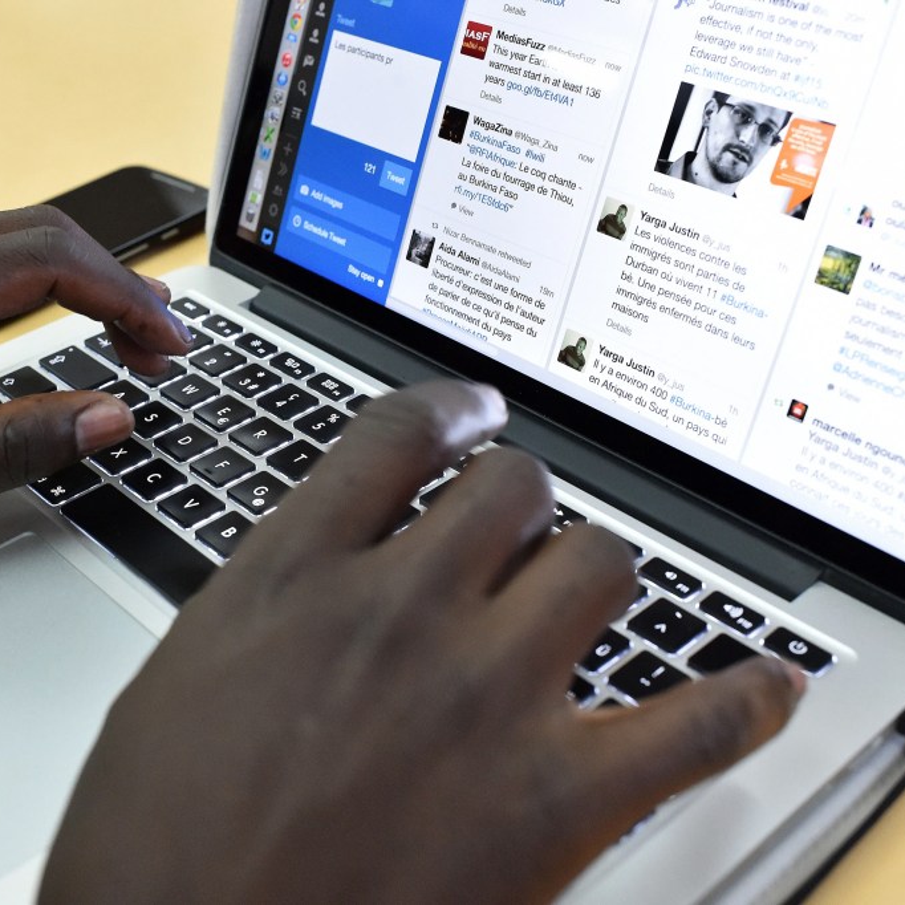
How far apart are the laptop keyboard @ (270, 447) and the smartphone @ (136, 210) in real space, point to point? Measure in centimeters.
That's roughly 19.5 cm.
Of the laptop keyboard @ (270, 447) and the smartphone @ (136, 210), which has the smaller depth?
The laptop keyboard is nearer.
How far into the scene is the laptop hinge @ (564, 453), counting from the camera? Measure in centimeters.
About 46.6 cm.
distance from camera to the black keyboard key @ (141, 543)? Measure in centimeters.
Looks like 44.2 cm.
